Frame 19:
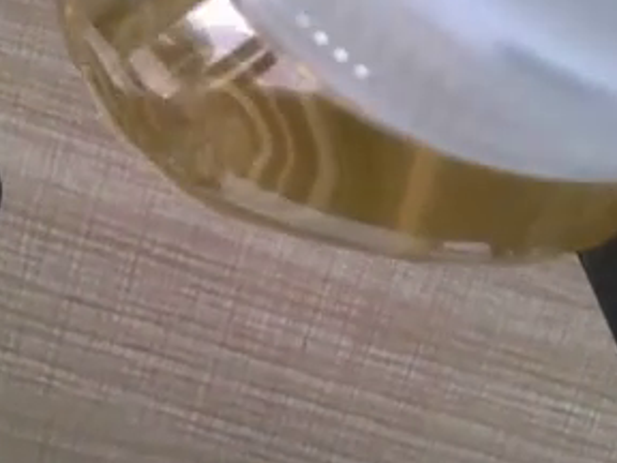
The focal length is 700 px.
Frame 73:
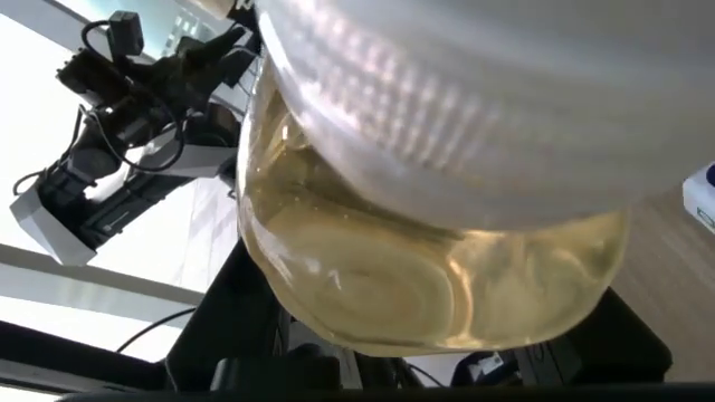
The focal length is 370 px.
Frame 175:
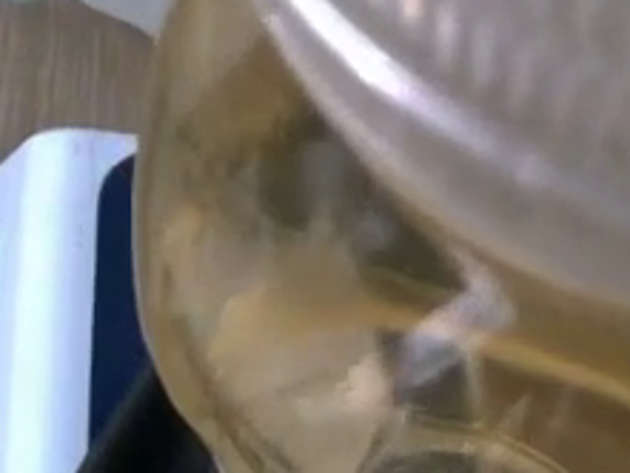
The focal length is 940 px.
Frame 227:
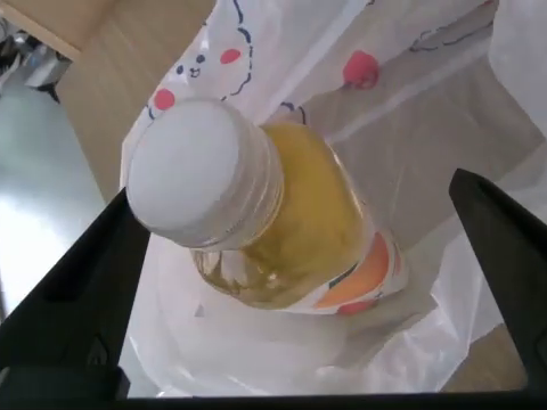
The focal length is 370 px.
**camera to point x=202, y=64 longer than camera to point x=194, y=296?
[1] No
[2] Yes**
[1] No

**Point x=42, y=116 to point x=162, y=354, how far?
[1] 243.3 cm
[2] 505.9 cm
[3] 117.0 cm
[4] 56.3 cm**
[1] 243.3 cm

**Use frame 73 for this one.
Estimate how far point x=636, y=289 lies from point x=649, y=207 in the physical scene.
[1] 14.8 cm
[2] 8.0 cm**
[2] 8.0 cm

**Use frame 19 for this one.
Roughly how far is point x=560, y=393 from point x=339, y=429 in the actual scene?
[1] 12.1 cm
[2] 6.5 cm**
[2] 6.5 cm

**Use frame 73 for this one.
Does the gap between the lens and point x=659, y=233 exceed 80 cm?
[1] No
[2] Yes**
[1] No

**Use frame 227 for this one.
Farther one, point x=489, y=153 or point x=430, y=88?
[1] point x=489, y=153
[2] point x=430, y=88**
[2] point x=430, y=88

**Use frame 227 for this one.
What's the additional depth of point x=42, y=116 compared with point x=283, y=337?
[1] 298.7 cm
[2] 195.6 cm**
[2] 195.6 cm

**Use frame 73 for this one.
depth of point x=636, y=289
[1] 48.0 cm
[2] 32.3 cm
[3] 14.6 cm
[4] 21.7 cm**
[2] 32.3 cm

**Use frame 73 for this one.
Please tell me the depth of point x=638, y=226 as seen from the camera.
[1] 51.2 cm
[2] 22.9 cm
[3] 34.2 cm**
[3] 34.2 cm

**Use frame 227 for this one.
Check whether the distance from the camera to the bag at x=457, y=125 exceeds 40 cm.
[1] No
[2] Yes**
[1] No

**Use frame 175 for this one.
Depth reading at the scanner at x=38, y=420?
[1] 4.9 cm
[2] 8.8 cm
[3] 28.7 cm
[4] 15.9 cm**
[4] 15.9 cm

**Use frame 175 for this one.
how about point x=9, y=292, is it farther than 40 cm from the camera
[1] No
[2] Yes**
[1] No

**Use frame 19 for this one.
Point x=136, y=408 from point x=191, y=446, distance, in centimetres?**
2.0 cm

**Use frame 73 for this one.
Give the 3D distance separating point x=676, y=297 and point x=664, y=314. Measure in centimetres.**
1.7 cm

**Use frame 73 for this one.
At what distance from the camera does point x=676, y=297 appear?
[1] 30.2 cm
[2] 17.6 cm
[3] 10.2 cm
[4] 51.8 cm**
[1] 30.2 cm

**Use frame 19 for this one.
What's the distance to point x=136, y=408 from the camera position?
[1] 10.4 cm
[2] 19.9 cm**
[2] 19.9 cm

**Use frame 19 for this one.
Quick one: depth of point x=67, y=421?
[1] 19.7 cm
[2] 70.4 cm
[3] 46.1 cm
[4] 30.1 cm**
[1] 19.7 cm

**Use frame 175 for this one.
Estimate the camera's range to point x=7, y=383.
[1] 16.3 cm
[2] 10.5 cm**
[1] 16.3 cm

